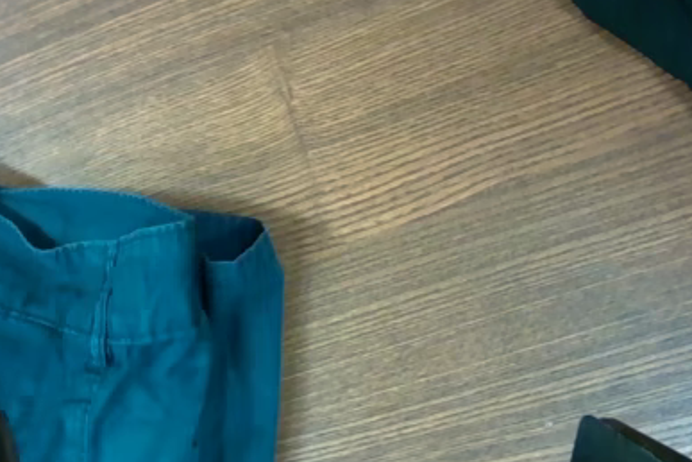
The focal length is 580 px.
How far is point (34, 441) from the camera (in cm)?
25.1
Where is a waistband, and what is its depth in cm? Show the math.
Position in the image: (95, 264)
Opposite edges: (6, 312), (32, 188)
Size in the image = sqrt((32 - 6)^2 + (312 - 188)^2) = 127 px
True size: about 5.8 cm
Distance from the camera = focal length * true size / size in the image = 580 * 5.8 / 127 = 26.5 cm
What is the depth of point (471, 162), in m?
0.245
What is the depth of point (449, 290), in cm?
23.7
